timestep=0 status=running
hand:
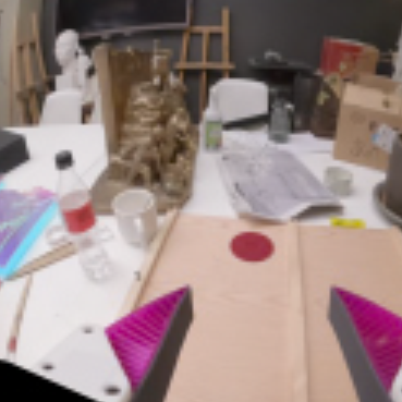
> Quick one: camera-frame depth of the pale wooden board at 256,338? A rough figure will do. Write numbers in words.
Three hundred ninety-eight millimetres.
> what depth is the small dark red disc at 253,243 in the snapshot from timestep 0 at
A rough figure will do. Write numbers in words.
Five hundred eighty millimetres.
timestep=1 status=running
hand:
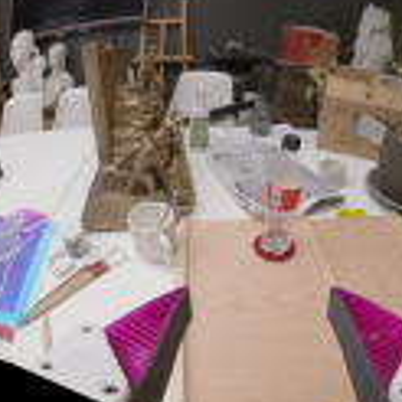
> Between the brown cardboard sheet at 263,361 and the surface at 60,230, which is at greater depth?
The surface at 60,230.
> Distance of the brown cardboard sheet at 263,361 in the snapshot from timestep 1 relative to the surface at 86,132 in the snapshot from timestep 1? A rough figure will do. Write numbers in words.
One thousand eighty millimetres.
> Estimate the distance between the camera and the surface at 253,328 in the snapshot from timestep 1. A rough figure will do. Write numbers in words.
Four hundred twenty-five millimetres.
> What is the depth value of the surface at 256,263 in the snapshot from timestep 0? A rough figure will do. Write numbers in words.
Five hundred thirty-four millimetres.
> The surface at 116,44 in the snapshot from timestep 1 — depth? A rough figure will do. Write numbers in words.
Two thousand one hundred thirty-five millimetres.
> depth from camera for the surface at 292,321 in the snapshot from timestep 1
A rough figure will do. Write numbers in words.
Four hundred twenty-six millimetres.
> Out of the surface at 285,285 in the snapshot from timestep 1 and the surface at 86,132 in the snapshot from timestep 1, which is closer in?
The surface at 285,285 in the snapshot from timestep 1.
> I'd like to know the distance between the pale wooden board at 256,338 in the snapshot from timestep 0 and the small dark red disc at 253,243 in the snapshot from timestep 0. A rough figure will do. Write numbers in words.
Two hundred twenty-two millimetres.
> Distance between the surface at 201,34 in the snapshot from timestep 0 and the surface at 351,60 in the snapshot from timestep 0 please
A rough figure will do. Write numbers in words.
One thousand two hundred eighty-seven millimetres.
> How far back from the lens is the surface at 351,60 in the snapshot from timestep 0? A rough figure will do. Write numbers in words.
One thousand seven hundred thirty-eight millimetres.
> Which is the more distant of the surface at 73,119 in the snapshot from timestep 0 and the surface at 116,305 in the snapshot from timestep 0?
The surface at 73,119 in the snapshot from timestep 0.
